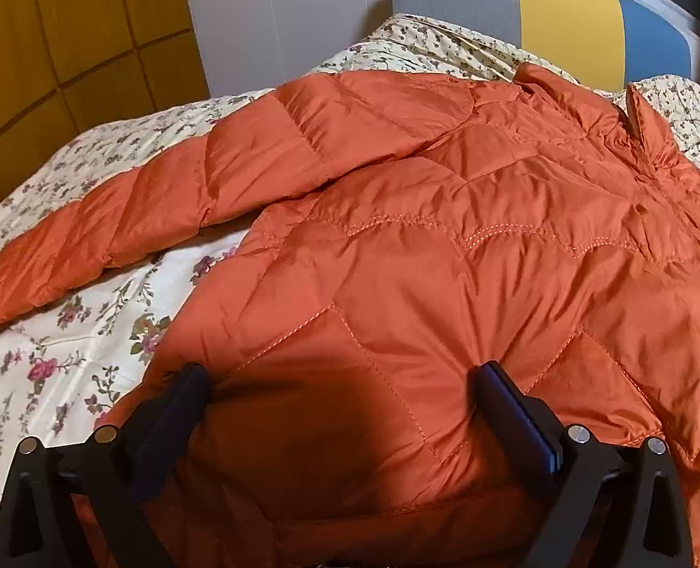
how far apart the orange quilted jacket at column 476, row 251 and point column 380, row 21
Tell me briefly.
That's roughly 1333 millimeters.
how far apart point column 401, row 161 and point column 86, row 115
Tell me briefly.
That's roughly 1207 millimeters.
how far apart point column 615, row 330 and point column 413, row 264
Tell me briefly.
That's roughly 85 millimeters.
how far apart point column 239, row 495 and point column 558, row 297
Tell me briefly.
That's roughly 129 millimeters.
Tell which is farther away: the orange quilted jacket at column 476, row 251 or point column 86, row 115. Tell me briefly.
I think point column 86, row 115.
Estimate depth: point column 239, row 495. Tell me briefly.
Looks like 80 millimeters.
